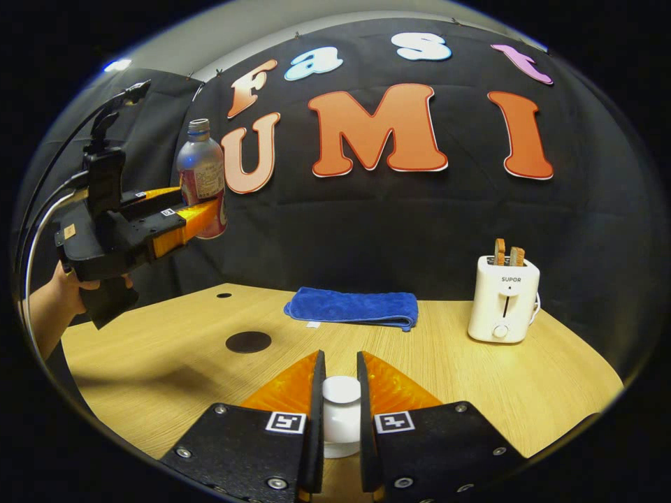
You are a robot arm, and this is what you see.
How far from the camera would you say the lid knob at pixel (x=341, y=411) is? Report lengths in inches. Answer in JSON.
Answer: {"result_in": 3.2}
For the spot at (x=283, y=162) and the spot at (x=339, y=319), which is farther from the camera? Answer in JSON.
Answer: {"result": "spot at (x=283, y=162)"}
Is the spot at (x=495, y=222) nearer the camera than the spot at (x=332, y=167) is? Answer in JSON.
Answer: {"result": true}
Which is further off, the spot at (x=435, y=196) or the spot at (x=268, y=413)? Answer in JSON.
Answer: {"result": "spot at (x=435, y=196)"}
